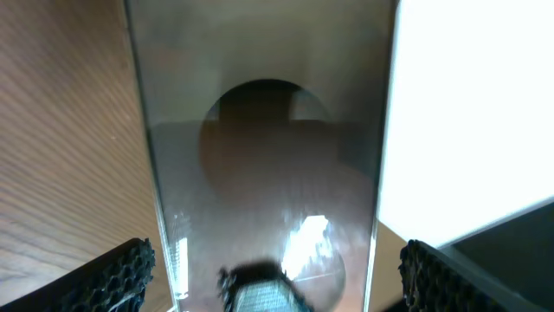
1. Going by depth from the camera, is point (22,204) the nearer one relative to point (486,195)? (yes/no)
yes
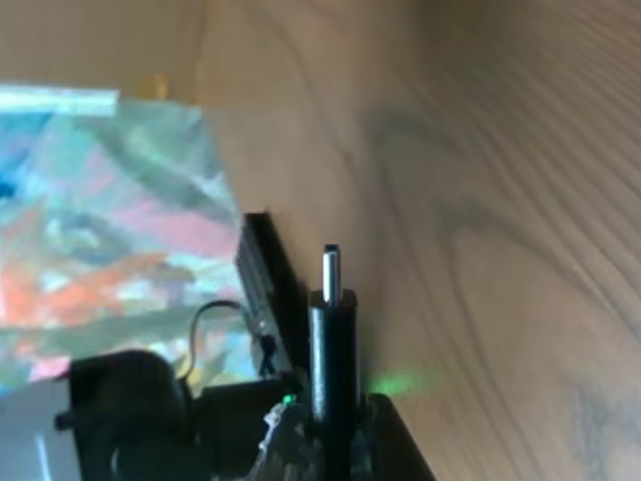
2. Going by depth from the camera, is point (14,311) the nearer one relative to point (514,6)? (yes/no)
no
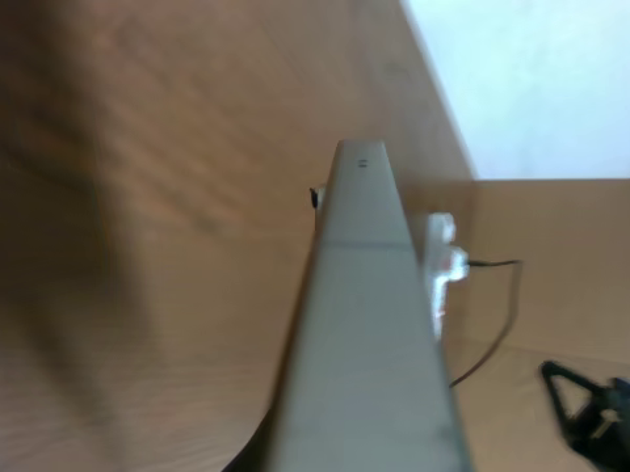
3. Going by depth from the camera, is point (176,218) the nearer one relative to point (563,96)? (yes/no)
yes
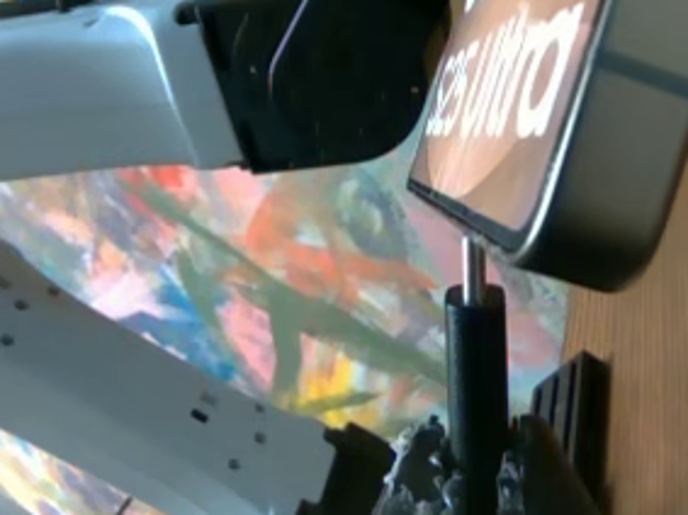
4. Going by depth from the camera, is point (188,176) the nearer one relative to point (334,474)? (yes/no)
no
